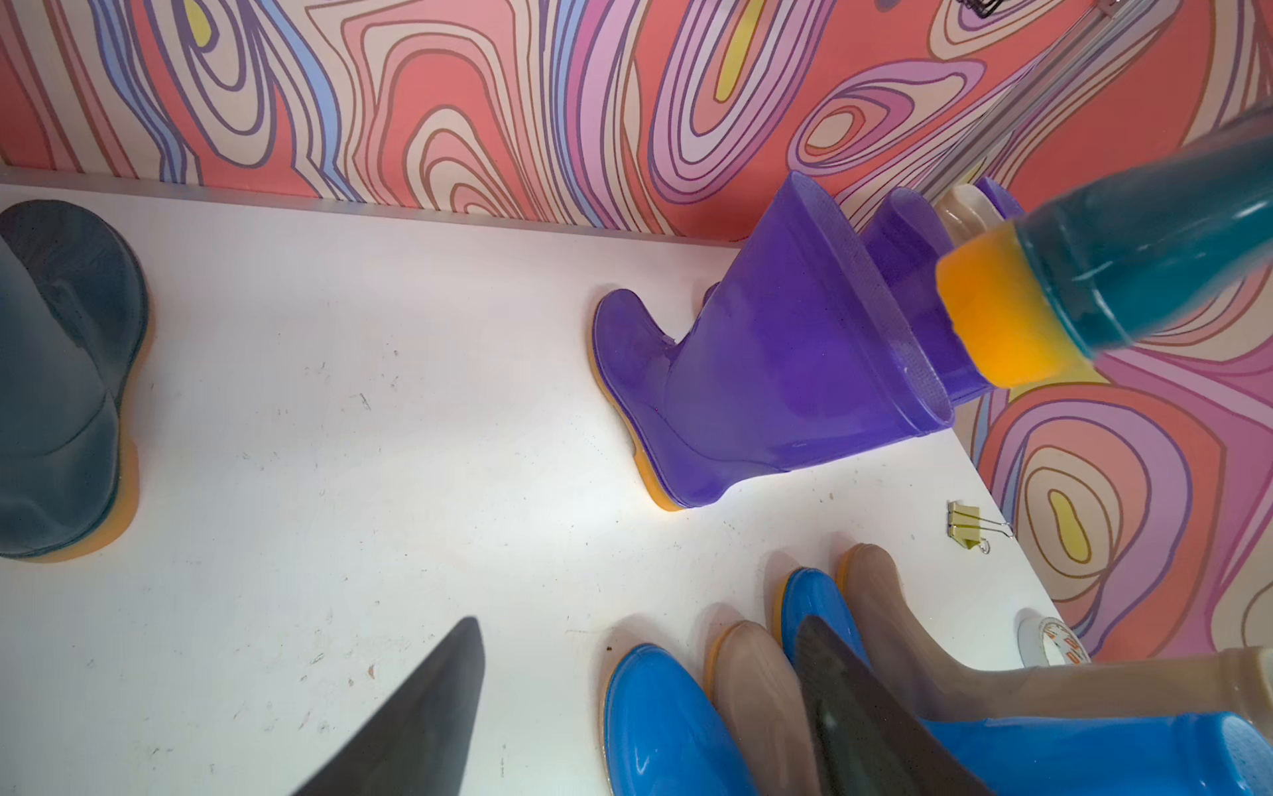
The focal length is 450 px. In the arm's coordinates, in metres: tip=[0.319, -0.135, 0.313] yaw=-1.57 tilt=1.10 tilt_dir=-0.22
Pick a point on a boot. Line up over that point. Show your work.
Boot: at (797, 379)
Going straight down, the gripper lands at: (475, 690)
Error right in the picture ≈ 0.140 m
Error up in the picture ≈ 0.150 m
Picture right, in the arm's axes = (cos(yaw), sin(yaw)) = (cos(-1.57), sin(-1.57)) = (0.001, -1.000)
Picture up, in the arm's axes = (-sin(yaw), cos(yaw)) = (1.000, 0.001)
Move = error right × picture right + error up × picture up = 0.140 × (0.001, -1.000) + 0.150 × (1.000, 0.001) = (0.150, -0.140) m
New position = tip + move = (0.319, -0.135) + (0.150, -0.140) = (0.469, -0.275) m
Length of the move = √(0.150² + (-0.140)²) = 0.205 m
Lined up before moving (within 0.02 m)? 0.205 ≥ 0.02, so no
